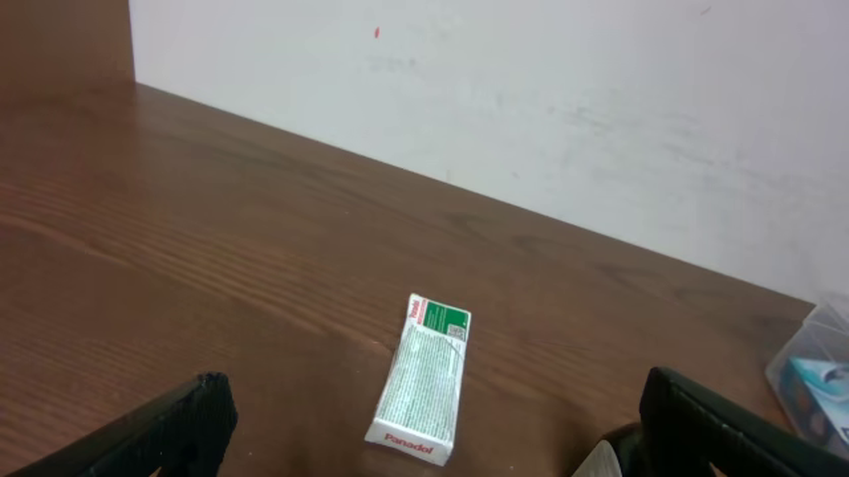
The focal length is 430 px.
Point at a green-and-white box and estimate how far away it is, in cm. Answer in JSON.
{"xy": [414, 425], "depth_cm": 25.0}
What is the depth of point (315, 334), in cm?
32.5
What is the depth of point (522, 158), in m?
0.580
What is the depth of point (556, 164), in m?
0.574
